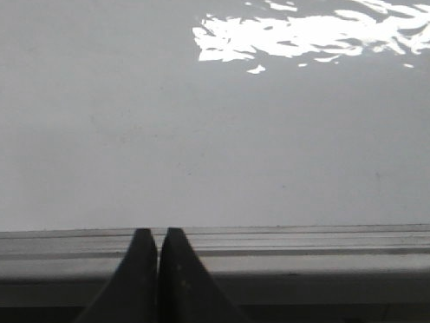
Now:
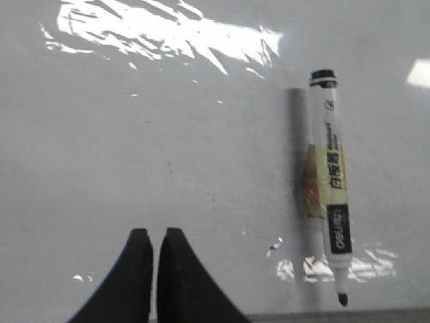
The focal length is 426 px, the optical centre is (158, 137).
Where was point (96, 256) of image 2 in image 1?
[318, 145]
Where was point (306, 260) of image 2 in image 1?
out of view
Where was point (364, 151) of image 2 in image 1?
out of view
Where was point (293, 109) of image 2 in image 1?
out of view
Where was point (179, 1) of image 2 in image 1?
out of view
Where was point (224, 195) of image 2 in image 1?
out of view
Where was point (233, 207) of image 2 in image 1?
out of view
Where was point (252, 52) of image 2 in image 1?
out of view
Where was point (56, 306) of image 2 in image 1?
[279, 205]
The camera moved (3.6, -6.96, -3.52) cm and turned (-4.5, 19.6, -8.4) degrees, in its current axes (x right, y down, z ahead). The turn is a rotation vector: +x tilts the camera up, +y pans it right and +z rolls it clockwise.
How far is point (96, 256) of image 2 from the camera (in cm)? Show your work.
Same point in image 1: (318, 145)
Lens distortion: small
Corrected for the turn = (318, 145) rotated by (4.5, -19.6, 8.4) degrees = (165, 123)
Disparity in y = 123 - 256 = -133 px
Pixels from centre = 123 - 137 = -14 px
Depth = (focal length * move down - pixels from centre * move ahead) / disparity = (426 * (-6.96) - (-14) * (-3.52)) / (-133) = (-2964.96 - 49.28) / (-133) = -3014.24 / (-133) = 22.7 cm
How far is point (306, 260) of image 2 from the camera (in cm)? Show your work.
Same point in image 1: out of view, so can't triangulate
Depth by eye ~ 26.4 cm
